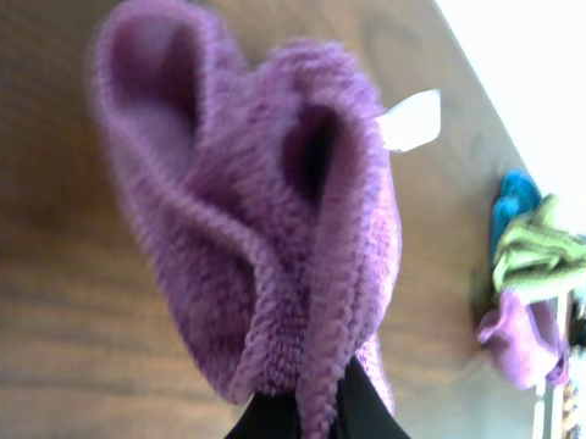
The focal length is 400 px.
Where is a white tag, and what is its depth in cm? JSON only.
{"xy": [409, 123], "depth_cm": 32.2}
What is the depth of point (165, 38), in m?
0.132
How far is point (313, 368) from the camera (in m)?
0.071
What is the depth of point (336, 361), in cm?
7.1
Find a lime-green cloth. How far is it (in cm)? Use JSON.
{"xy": [545, 261], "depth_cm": 47.9}
